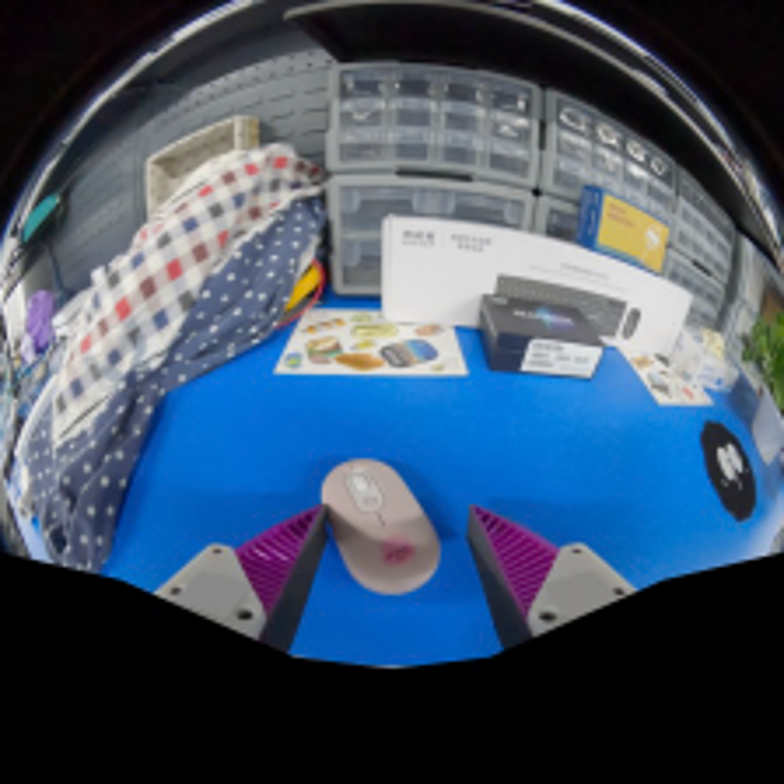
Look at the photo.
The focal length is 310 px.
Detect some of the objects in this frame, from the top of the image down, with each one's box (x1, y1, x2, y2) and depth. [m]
clear plastic drawer cabinet: [326, 175, 536, 294]; 0.358 m
clear plastic drawer cabinet: [532, 196, 581, 242]; 0.339 m
white keyboard box: [382, 217, 693, 357]; 0.354 m
black box: [480, 294, 602, 378]; 0.301 m
food picture card: [276, 308, 469, 378]; 0.370 m

